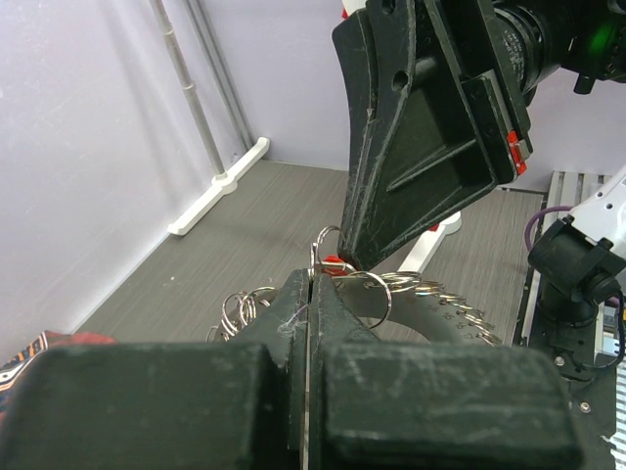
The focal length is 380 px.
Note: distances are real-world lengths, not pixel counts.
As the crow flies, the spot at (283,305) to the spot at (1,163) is 694 millimeters.
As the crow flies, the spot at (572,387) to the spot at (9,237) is 839 millimeters.
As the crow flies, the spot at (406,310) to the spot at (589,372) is 439 millimeters.
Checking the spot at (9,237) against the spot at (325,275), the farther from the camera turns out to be the spot at (9,237).
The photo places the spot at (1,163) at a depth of 591 millimeters.
